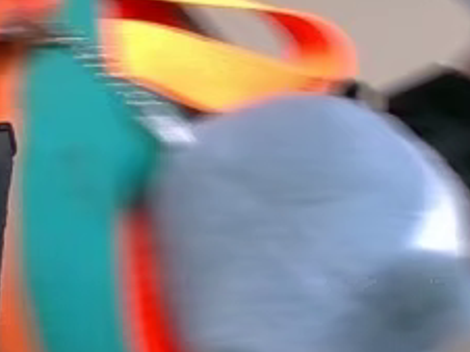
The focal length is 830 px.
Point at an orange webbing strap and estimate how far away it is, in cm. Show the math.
Pixel: (211, 76)
Edge pixels: (113, 11), (328, 89)
Apparent size = √((328 − 113)² + (89 − 11)²) = 229 px
True size ≈ 6.7 cm
Depth = focal length × true size / apparent size = 830 × 6.7 / 229 = 24.3 cm
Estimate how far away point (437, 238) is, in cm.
16.1
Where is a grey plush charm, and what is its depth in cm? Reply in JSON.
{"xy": [317, 232], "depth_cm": 17.0}
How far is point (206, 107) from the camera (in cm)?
22.5
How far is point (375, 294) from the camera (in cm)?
16.0
